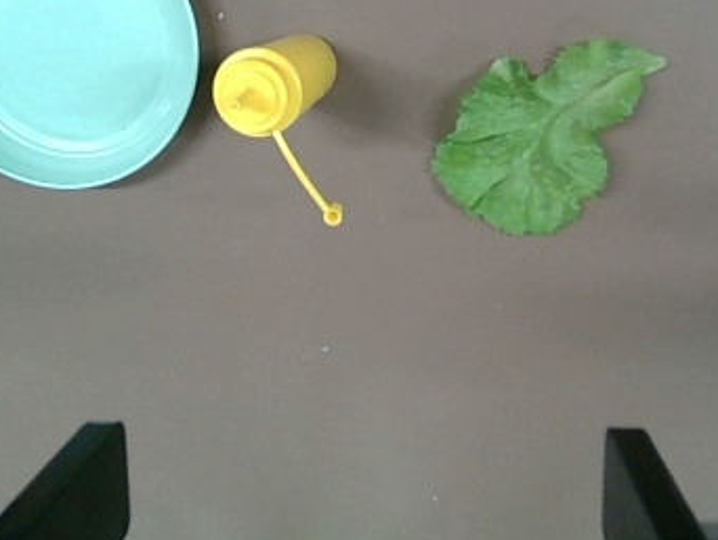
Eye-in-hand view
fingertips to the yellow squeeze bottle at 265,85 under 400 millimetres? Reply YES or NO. YES
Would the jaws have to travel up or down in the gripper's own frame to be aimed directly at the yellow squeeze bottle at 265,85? up
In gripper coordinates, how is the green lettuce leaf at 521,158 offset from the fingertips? 80 millimetres right, then 8 millimetres up, then 403 millimetres forward
